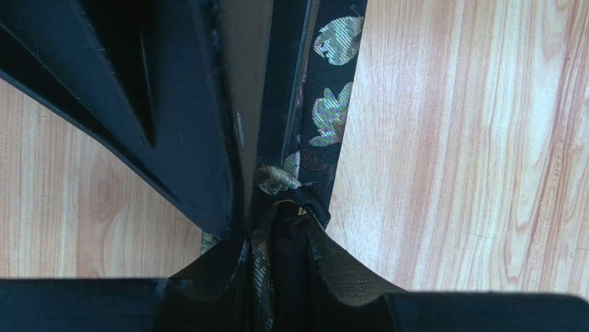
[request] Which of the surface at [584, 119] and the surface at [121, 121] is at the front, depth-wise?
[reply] The surface at [121, 121].
